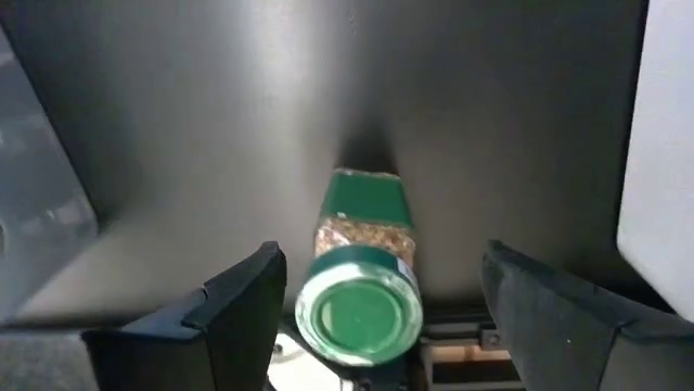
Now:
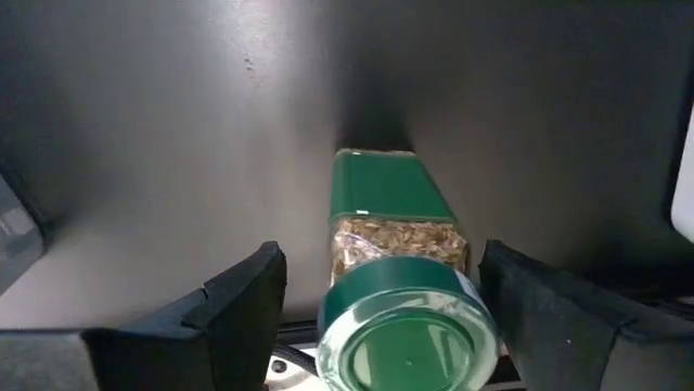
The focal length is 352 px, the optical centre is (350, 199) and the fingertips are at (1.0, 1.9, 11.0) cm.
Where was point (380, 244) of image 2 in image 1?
[349, 238]
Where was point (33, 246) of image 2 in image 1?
[91, 231]
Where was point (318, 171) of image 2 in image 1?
[318, 184]
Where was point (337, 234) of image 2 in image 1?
[321, 228]
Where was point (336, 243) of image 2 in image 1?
[319, 235]
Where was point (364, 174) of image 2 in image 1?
[351, 188]
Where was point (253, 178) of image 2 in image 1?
[265, 188]
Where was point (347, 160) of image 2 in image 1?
[339, 177]
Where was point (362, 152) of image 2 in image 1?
[354, 172]
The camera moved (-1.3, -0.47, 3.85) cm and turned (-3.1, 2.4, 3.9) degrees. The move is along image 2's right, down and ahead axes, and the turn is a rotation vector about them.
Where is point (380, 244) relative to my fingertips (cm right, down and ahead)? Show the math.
In image 1: (349, 238)
Lens distortion: small
Corrected for the turn = (349, 238) rotated by (3.1, -2.4, -3.9) degrees = (336, 219)
Disparity in x = 336 - 380 = -44 px
Pixels from centre = 336 - 350 = -14 px
Depth = (focal length * move right - pixels from centre * move ahead) / disparity = (352 * (-1.3) - (-14) * 3.85) / (-44) = (-457.6 - (-53.9)) / (-44) = -403.7 / (-44) = 9.2 cm
Right of the camera = (x - centre x) * depth / focal length = (380 - 350) * 9.2 / 352 = 0.8 cm
Down from the camera = (y - centre y) * depth / focal length = (244 - 199) * 9.2 / 352 = 1.2 cm
Offset = (right, down, depth) - fingertips = (0.8, 1.2, 9.2) - (1.0, 1.9, 11.0) = (-0.2, -0.7, -1.8) cm
Between the fingers? maybe
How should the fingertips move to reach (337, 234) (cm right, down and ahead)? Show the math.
In image 1: (321, 228)
Lens distortion: small
Corrected for the turn = (321, 228) rotated by (3.1, -2.4, -3.9) degrees = (308, 211)
Disparity in x = 308 - 337 = -29 px
Pixels from centre = 308 - 350 = -42 px
Depth = (focal length * move right - pixels from centre * move ahead) / disparity = (352 * (-1.3) - (-42) * 3.85) / (-29) = (-457.6 - (-161.7)) / (-29) = -295.9 / (-29) = 10.2 cm
Right of the camera = (x - centre x) * depth / focal length = (337 - 350) * 10.2 / 352 = -0.4 cm
Down from the camera = (y - centre y) * depth / focal length = (234 - 199) * 10.2 / 352 = 1.0 cm
Offset = (right, down, depth) - fingertips = (-0.4, 1.0, 10.2) - (1.0, 1.9, 11.0) = (-1.4, -0.9, -0.8) cm
Between the fingers? maybe
